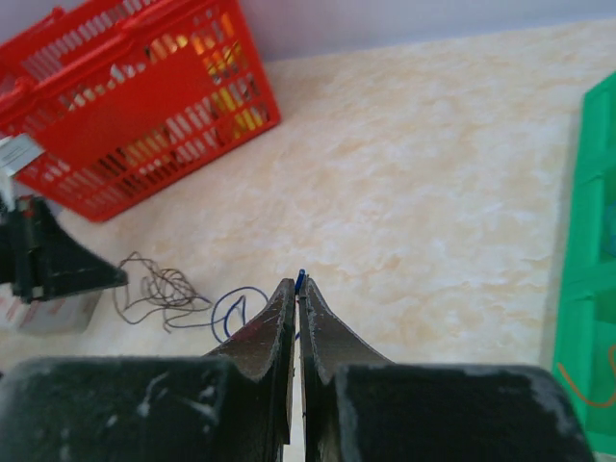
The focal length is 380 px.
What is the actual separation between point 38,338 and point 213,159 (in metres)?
0.38

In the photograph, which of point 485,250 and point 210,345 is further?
point 210,345

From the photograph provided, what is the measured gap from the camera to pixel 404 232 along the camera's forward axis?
42.8 cm

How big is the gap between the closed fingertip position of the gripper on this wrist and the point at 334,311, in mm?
265

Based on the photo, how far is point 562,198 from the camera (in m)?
0.38

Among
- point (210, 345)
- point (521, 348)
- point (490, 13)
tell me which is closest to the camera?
point (521, 348)

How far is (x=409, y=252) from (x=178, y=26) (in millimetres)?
390

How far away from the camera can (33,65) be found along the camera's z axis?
0.69 metres

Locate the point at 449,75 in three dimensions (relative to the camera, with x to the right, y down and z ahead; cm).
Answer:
(21.1, -23.6, 55.6)

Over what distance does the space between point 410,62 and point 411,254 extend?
0.37m

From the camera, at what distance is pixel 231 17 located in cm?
48.1

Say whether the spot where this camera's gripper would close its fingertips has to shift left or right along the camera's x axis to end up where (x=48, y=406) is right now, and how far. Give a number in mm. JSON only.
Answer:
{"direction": "left", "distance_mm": 18}

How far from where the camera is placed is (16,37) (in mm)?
651

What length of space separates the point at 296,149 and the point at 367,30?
0.28 metres

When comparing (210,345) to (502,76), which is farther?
(502,76)

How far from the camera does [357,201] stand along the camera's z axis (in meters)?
0.48

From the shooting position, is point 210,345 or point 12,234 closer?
point 12,234

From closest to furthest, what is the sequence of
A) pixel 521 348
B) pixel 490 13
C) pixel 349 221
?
pixel 521 348 < pixel 349 221 < pixel 490 13

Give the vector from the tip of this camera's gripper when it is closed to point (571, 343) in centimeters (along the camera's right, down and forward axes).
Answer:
(19.8, 6.0, 12.6)

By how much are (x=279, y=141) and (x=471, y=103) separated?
0.947 ft

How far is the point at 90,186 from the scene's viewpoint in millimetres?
593

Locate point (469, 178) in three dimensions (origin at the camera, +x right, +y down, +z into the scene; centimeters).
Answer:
(18.9, -6.5, 43.9)

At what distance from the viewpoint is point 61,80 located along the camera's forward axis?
1.494 feet

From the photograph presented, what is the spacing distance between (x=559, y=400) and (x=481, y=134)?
1.639 ft

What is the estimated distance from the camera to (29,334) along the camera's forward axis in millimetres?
553

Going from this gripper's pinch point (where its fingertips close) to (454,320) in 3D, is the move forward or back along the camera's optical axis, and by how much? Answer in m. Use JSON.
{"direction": "forward", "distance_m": 0.204}

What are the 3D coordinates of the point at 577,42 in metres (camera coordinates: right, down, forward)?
(0.363, -0.258, 0.503)
